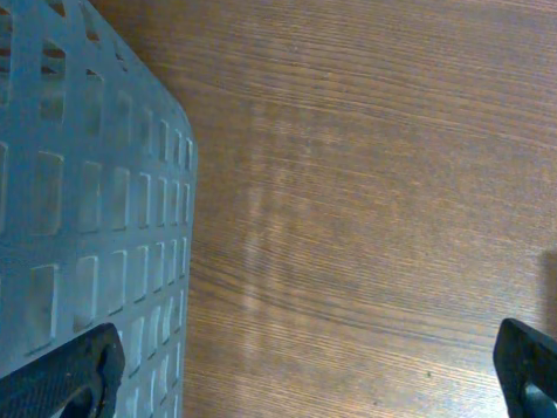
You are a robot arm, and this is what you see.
Along the tool's pointing axis, how far past the tip is the grey perforated bin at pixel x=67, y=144?
Around 61 millimeters
The gripper should point straight at the grey perforated bin. How far must it move in each in-plane direction?
Left 87 millimeters, up 33 millimeters
